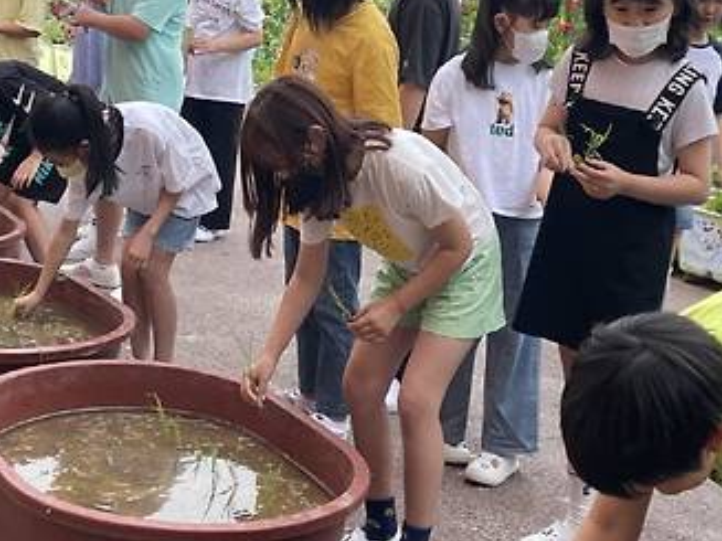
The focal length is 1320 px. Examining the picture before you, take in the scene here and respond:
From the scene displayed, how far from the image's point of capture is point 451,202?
2983mm

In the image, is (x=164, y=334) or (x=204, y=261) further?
(x=204, y=261)

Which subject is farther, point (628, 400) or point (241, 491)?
point (241, 491)

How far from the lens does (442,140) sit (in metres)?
3.97

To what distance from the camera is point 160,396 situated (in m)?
3.52

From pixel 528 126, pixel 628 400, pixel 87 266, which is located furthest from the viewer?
pixel 87 266

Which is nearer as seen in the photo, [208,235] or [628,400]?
[628,400]

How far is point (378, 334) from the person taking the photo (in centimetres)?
299

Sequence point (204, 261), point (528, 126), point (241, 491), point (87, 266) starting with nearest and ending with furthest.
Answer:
1. point (241, 491)
2. point (528, 126)
3. point (87, 266)
4. point (204, 261)

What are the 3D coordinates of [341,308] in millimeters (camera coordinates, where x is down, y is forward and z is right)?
(111, 3868, -59)

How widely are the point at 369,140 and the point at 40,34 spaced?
348 centimetres

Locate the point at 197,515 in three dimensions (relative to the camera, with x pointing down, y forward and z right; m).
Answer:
(0.56, 2.97, -0.37)

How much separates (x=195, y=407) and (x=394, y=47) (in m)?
1.20

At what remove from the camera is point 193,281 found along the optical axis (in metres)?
6.06

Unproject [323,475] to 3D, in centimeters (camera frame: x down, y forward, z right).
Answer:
(48, 307, -9)

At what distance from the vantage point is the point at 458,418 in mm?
4188

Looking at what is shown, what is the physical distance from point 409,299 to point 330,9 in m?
1.16

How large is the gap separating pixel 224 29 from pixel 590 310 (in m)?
3.08

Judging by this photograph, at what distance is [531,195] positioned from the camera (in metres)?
3.93

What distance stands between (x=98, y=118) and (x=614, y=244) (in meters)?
1.54

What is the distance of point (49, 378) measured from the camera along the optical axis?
3382mm

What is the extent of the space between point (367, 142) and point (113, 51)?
286 cm

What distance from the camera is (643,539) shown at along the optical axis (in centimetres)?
378
